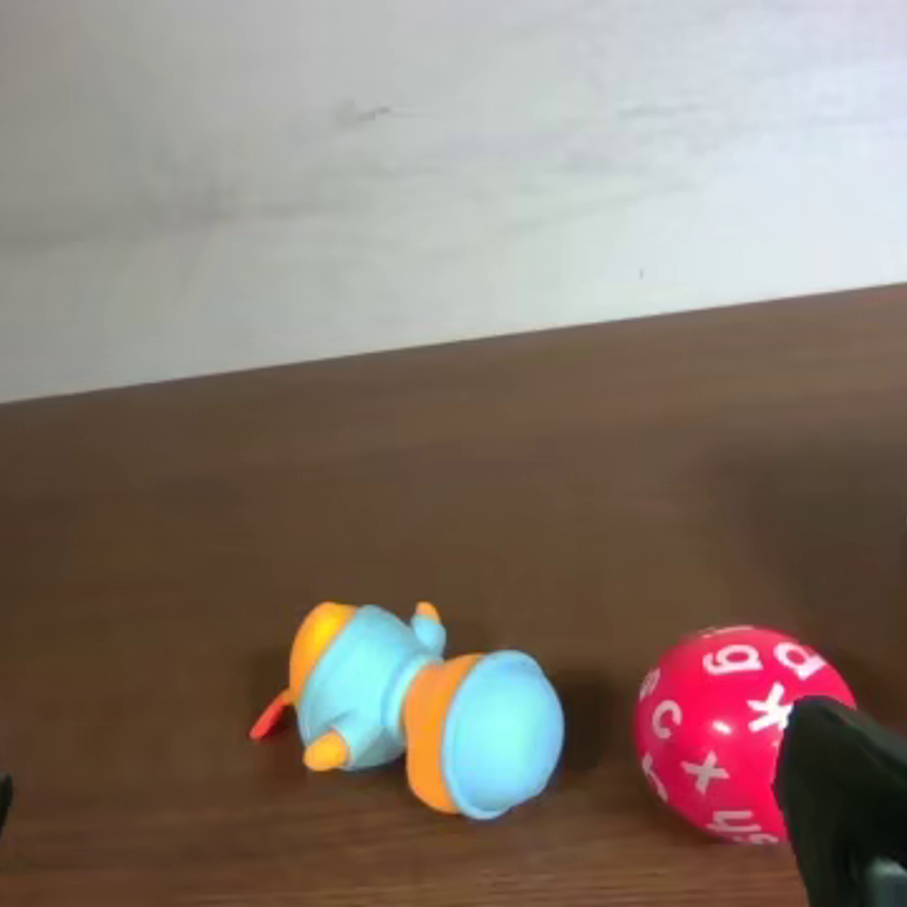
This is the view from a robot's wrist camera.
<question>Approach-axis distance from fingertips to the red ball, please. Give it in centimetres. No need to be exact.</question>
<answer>11 centimeters</answer>
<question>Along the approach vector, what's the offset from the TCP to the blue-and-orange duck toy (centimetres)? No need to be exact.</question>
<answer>12 centimeters</answer>
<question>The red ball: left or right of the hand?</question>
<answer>right</answer>
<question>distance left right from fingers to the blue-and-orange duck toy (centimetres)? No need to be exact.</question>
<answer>right by 2 centimeters</answer>
